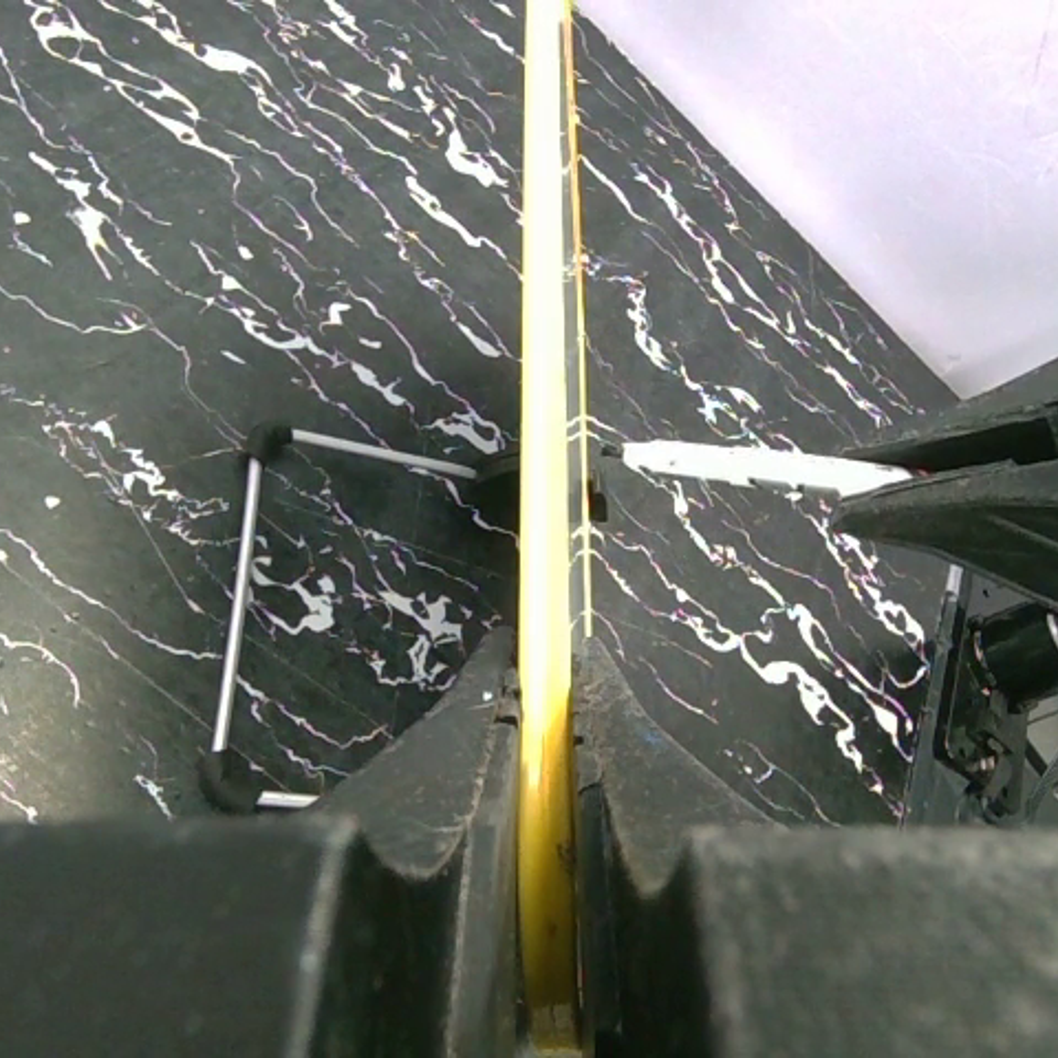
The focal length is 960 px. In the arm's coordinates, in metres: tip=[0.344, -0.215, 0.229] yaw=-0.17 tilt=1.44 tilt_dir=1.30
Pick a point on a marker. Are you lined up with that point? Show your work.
Marker: at (748, 468)
Where the gripper would land, going straight down: (170, 877)
Offset right in the picture ~ 0.076 m
Offset up in the picture ~ 0.077 m
Picture right, in the arm's axes = (cos(yaw), sin(yaw)) = (cos(-0.17), sin(-0.17)) = (0.986, -0.169)
Picture up, in the arm's axes = (-sin(yaw), cos(yaw)) = (0.169, 0.986)
Move = offset right * picture right + offset up * picture up = 0.076 * (0.986, -0.169) + 0.077 * (0.169, 0.986) = (0.088, 0.063) m
Target = tip + move = (0.344, -0.215) + (0.088, 0.063) = (0.432, -0.152) m
Length of the move = sqrt(0.088**2 + 0.063**2) = 0.108 m
Lined up (within 0.02 m)? 0.108 >= 0.02, so no
